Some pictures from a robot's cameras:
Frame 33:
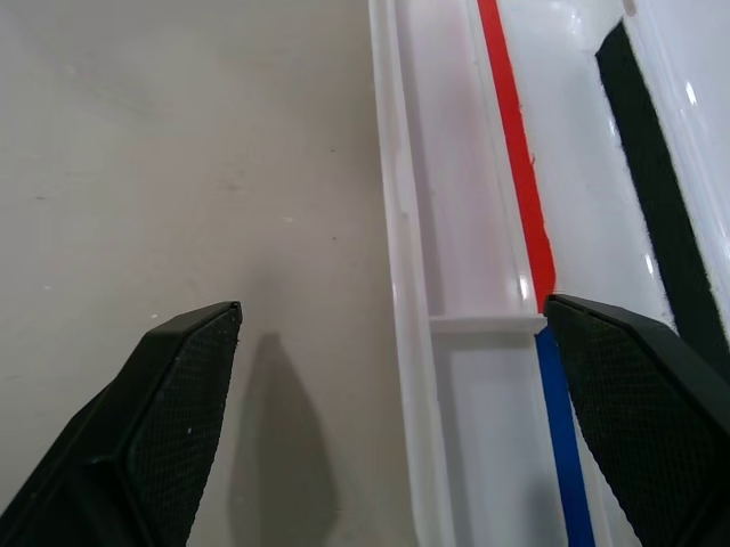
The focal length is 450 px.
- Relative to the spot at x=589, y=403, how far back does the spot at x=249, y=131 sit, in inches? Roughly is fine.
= 2
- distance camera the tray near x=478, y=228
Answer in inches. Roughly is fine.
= 4
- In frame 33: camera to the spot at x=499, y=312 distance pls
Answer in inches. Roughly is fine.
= 4
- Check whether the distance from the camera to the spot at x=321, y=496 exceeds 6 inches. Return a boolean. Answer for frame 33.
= False
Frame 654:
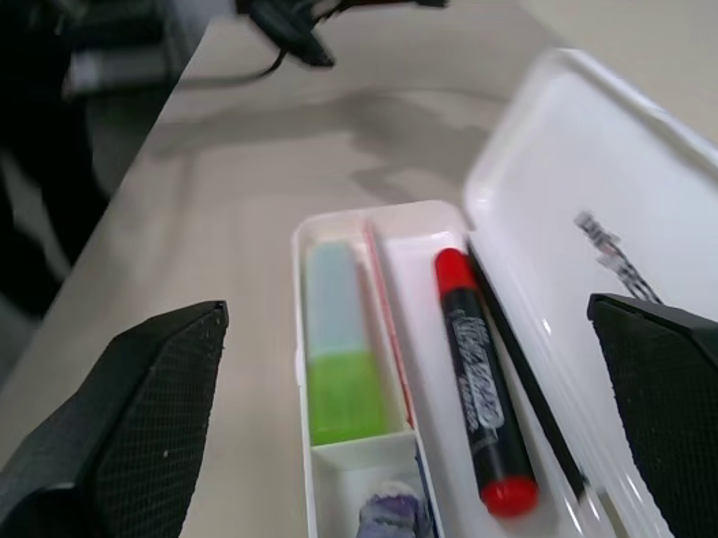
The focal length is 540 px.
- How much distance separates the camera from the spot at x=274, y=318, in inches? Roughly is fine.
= 9
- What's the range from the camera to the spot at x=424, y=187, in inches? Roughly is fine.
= 12
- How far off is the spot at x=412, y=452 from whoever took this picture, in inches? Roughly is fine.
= 6
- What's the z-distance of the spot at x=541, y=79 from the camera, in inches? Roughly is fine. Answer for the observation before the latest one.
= 5
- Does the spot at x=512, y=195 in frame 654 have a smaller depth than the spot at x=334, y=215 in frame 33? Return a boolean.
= False
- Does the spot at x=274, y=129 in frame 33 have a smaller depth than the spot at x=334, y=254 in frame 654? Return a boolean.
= True
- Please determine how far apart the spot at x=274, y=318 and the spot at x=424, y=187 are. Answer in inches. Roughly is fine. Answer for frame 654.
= 5
